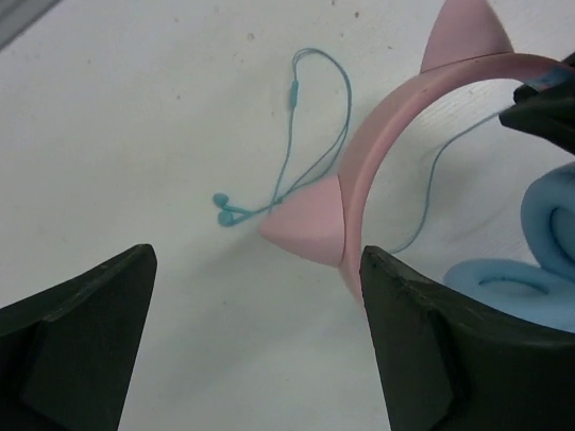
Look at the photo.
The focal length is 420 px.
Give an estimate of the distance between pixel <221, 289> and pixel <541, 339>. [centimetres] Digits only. 39.1
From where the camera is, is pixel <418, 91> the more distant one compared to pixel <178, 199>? no
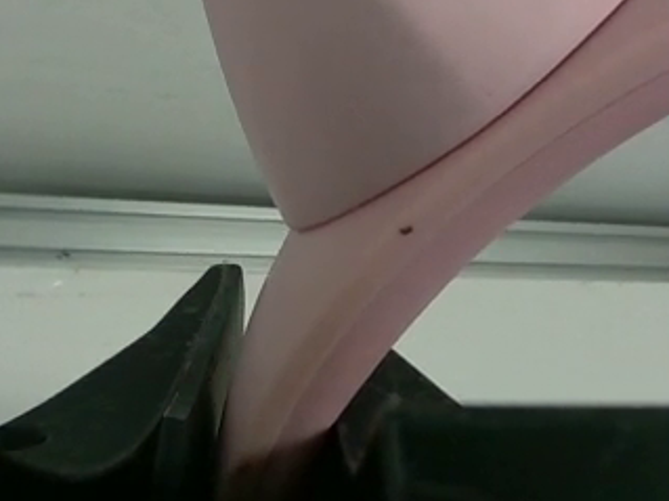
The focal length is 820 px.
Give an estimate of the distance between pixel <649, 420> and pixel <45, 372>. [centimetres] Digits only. 52.2
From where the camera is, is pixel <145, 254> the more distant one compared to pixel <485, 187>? yes
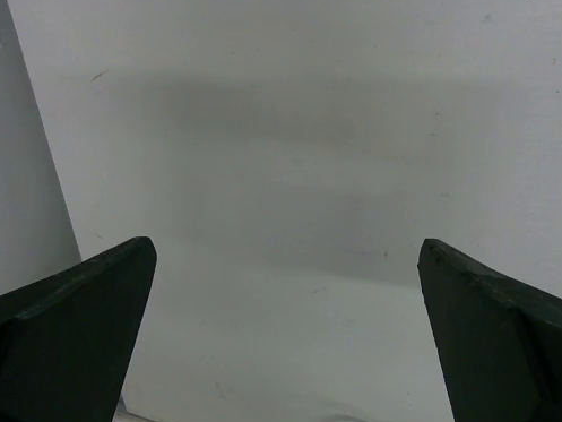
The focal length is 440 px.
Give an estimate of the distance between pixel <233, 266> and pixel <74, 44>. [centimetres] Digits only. 14.6
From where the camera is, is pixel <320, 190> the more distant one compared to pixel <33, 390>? yes
